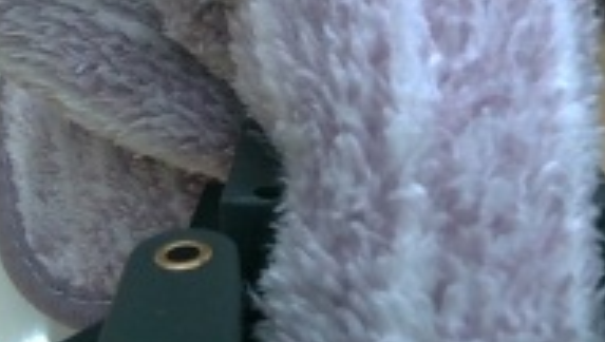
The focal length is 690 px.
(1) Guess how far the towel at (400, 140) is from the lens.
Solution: 69mm from the camera.
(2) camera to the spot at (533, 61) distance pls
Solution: Maybe 71mm.
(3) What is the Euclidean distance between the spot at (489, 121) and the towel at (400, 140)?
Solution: Best guess: 9mm.
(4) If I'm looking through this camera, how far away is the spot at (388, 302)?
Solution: About 67mm from the camera.
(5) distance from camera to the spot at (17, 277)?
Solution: Approximately 171mm.
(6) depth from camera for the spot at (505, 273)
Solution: The camera is 67mm from the spot at (505, 273).
